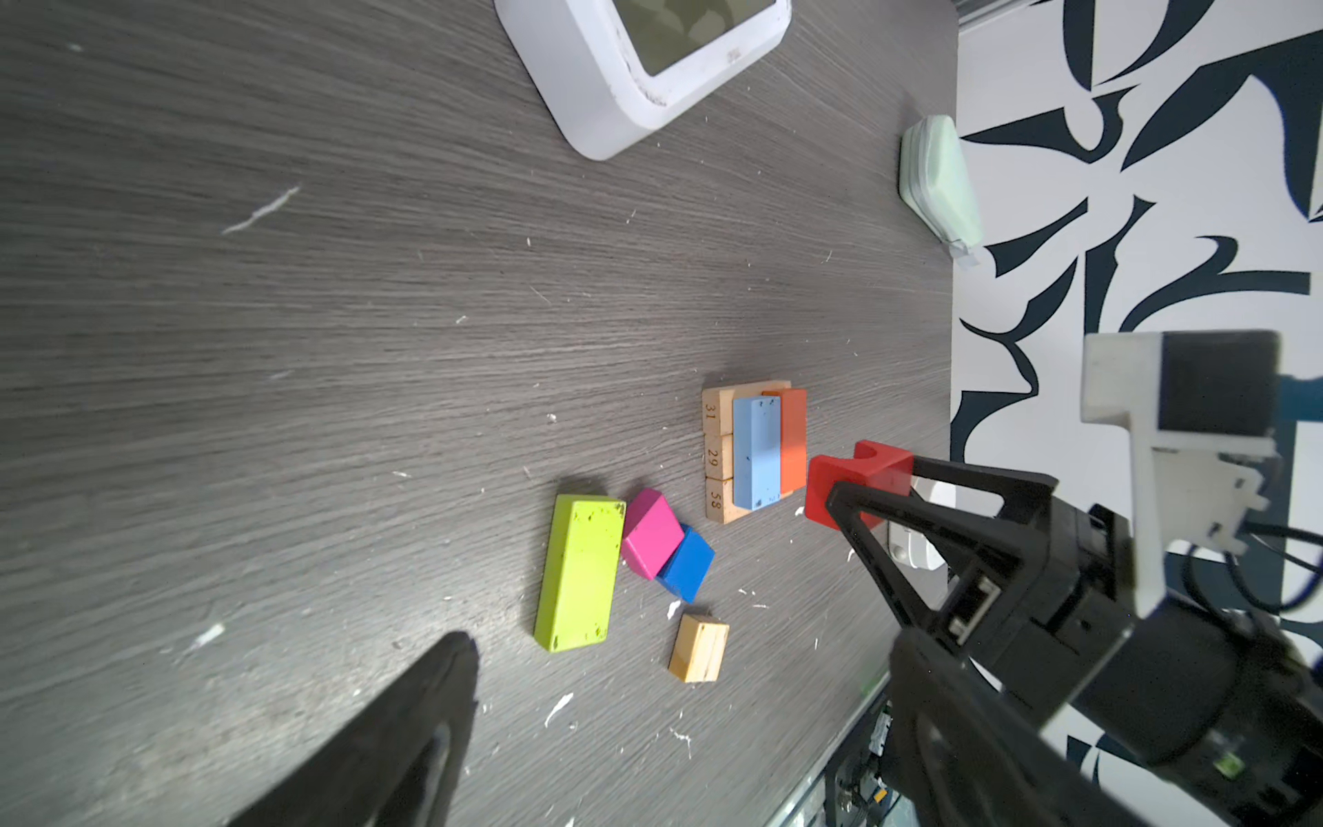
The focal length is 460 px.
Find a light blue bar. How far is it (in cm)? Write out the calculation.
Position in the image: (760, 409)
Edge pixels: (756, 397), (756, 508)
Size in the image = 508 - 397 = 111 px
Actual size ≈ 6.1 cm
Depth = focal length * actual size / size in the image = 460 * 6.1 / 111 = 25.3 cm
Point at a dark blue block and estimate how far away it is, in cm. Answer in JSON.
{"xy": [682, 575], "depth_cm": 24.9}
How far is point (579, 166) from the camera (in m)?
0.21
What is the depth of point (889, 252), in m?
0.46
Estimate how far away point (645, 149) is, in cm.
23.7
